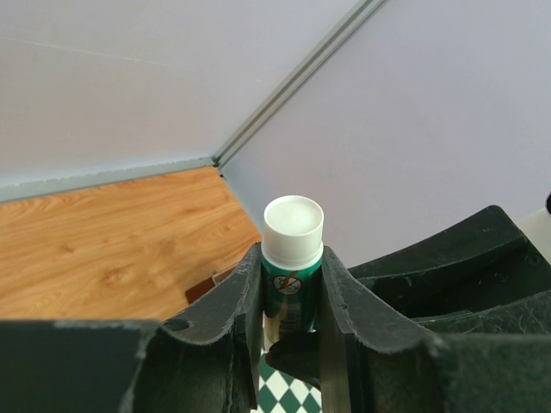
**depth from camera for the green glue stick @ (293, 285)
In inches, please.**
4.6

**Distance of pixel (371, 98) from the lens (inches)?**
29.1

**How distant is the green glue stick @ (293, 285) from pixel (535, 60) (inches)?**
27.4

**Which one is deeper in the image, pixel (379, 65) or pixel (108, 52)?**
pixel (379, 65)

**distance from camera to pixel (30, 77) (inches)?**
16.2

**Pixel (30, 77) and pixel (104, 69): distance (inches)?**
3.2

